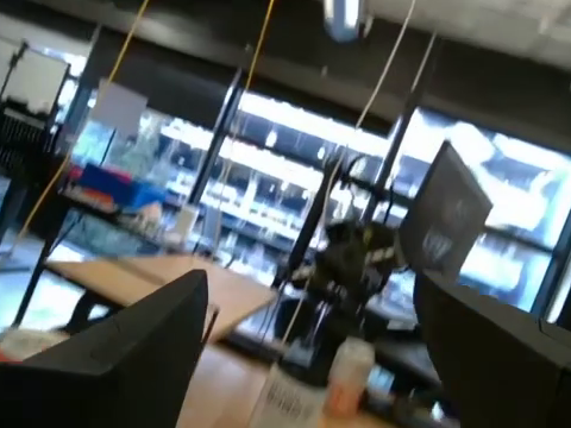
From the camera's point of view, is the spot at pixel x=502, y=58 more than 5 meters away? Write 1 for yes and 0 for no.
0
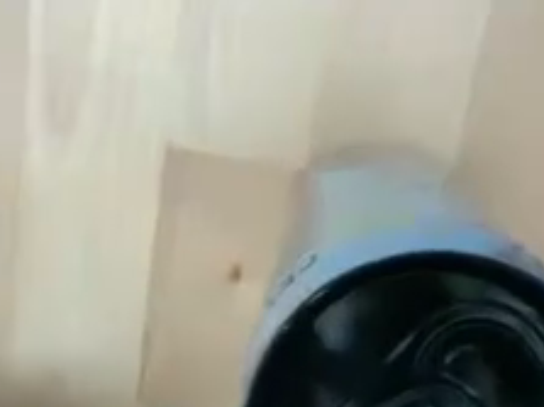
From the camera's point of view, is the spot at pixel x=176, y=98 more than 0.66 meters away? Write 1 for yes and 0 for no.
0
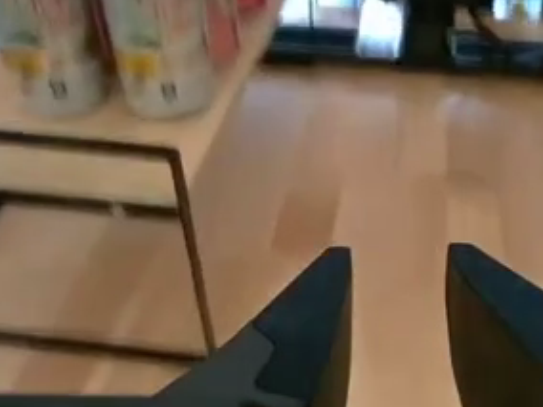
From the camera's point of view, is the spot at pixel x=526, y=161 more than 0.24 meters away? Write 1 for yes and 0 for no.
1
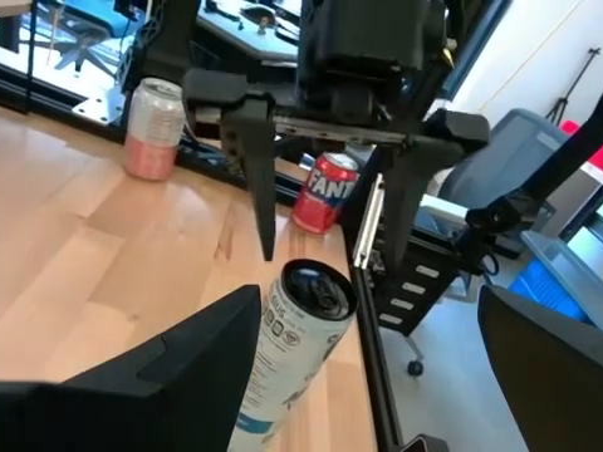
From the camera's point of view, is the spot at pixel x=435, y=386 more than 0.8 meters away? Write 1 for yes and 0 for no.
1
